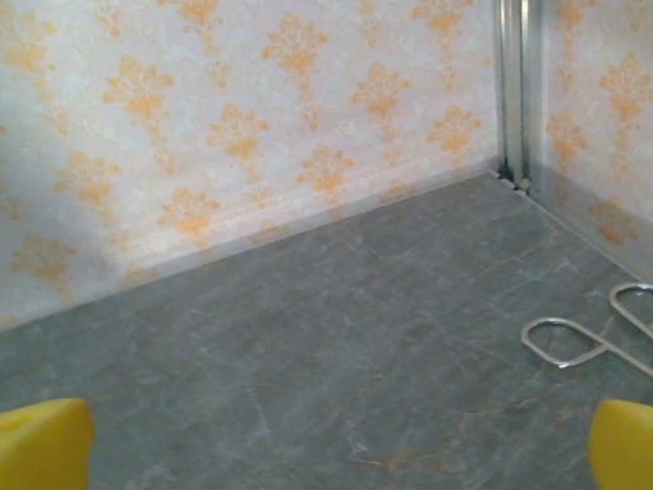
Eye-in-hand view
I want the one farther from the camera, the spot at pixel 409,155 or the spot at pixel 587,118.
The spot at pixel 409,155
Does the gap between the lens and the spot at pixel 109,467 exceed 0.6 m? (yes/no)
No
Could you estimate how far the spot at pixel 267,137 is from the camera?
0.478 m
At what distance from the camera does the spot at pixel 565,210 appear?
0.509 m
please estimate depth for the spot at pixel 417,44
0.467 m
